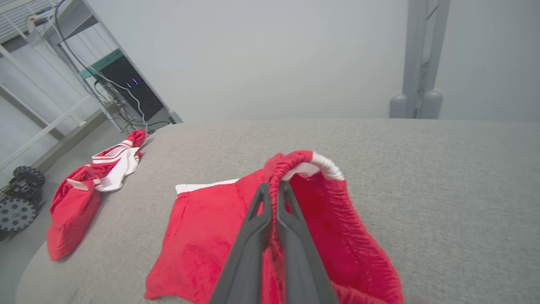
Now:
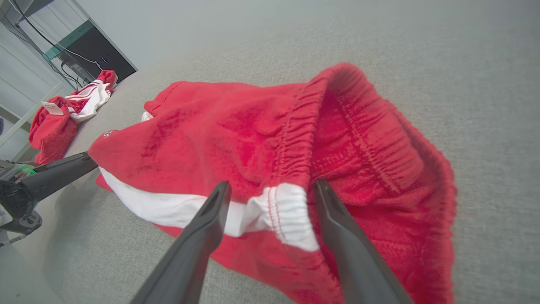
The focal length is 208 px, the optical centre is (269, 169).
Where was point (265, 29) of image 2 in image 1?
[313, 144]
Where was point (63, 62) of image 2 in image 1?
[96, 81]
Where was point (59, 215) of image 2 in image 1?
out of view
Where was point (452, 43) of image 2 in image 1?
out of view
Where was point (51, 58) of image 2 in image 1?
[86, 77]
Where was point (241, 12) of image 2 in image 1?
[279, 77]
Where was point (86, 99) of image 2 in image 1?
[113, 163]
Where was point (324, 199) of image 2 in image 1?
out of view
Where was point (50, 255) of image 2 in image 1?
out of view
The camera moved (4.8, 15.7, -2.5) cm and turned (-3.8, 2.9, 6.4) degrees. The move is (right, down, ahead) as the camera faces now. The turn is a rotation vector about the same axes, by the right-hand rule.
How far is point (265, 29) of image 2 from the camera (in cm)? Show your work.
Match in image 1: (313, 144)
Lens distortion: small
With the camera's turn undone = (313, 144) rotated by (3.8, -2.9, -6.4) degrees = (299, 126)
Shift in y = 126 - 29 = 97 px
Pixels from centre = 126 - 169 = -43 px
Depth = (focal length * move down - pixels from centre * move ahead) / shift = (208 * 15.7 - (-43) * (-2.5)) / 97 = (3265.6 - 107.5) / 97 = 3158.1 / 97 = 32.6 cm
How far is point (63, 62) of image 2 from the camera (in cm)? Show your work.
Match in image 1: (96, 81)
Lens distortion: too large to triangulate
Depth: about 126.4 cm
